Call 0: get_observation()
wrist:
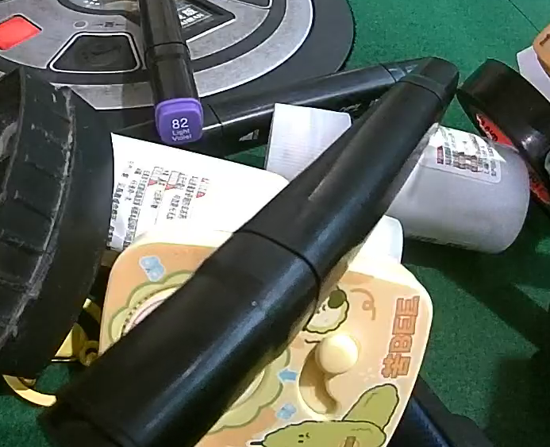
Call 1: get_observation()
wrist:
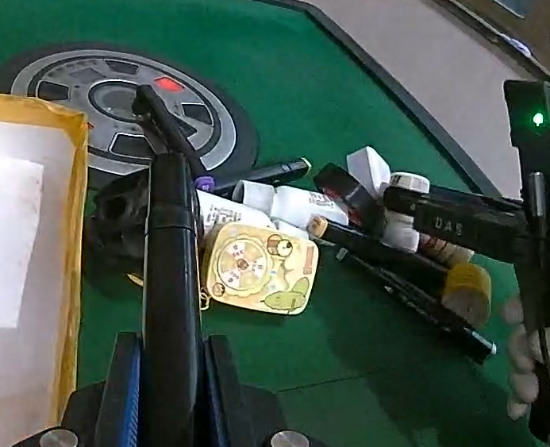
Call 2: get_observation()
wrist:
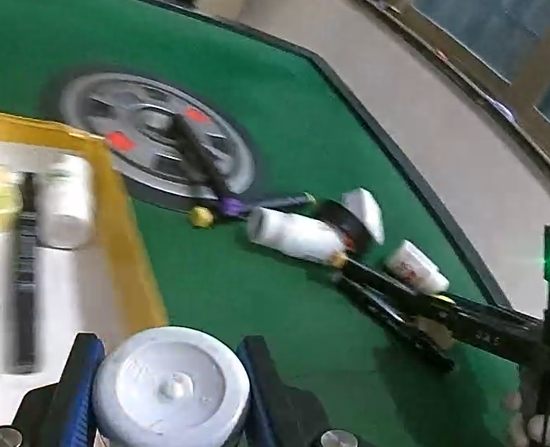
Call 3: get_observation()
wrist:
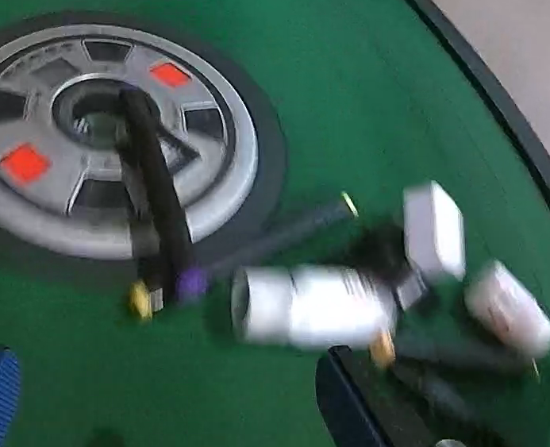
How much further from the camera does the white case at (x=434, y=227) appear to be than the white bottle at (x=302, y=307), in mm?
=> 53
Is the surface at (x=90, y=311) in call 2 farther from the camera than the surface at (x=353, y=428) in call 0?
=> yes
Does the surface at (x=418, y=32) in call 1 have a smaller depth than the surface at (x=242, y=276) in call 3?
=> no
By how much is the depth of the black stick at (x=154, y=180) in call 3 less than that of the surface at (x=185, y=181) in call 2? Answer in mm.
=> 166
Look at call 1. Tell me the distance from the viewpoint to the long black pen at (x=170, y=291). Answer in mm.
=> 113
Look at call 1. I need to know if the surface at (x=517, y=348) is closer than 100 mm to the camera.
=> no
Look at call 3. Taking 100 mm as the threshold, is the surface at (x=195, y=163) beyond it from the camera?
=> yes
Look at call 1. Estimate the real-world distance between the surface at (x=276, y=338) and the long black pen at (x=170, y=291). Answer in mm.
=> 170
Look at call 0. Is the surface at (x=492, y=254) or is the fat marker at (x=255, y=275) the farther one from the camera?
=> surface at (x=492, y=254)
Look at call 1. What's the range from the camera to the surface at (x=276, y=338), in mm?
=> 273
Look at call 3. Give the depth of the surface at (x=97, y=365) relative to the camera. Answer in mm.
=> 196
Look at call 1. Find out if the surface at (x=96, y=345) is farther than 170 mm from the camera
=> yes
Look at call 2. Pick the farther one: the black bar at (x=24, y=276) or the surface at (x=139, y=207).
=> surface at (x=139, y=207)
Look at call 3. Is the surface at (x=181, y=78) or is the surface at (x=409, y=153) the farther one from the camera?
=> surface at (x=409, y=153)
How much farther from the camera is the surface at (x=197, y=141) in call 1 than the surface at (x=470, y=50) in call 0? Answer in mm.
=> 148
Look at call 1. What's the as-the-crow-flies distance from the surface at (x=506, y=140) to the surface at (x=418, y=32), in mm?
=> 450
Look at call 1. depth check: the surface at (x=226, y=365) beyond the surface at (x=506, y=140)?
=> no
